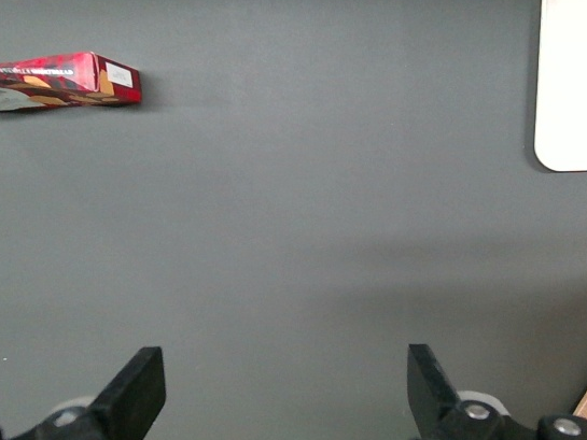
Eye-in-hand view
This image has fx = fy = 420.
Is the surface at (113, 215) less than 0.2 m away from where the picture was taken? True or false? false
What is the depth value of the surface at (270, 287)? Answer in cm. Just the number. 57.8
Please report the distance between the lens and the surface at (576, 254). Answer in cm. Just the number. 53.0
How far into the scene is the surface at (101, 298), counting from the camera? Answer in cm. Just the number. 60.4
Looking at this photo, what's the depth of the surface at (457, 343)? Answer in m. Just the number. 0.568
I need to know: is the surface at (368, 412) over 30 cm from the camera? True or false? true
